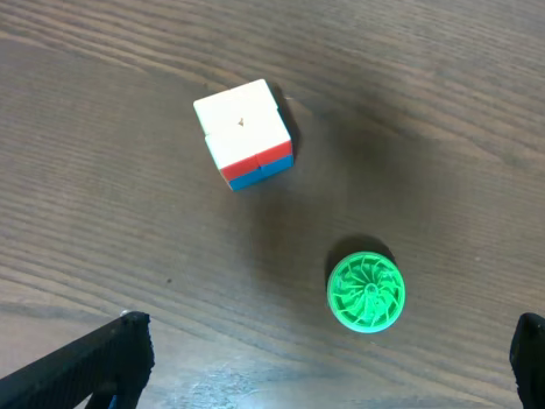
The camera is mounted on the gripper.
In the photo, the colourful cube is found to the left of the gripper.
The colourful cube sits 23.7 cm from the camera.
